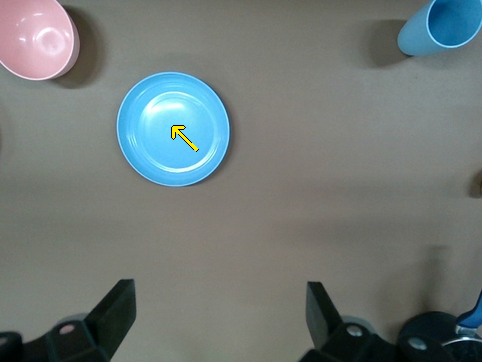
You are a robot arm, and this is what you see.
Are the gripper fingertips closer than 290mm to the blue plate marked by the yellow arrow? No
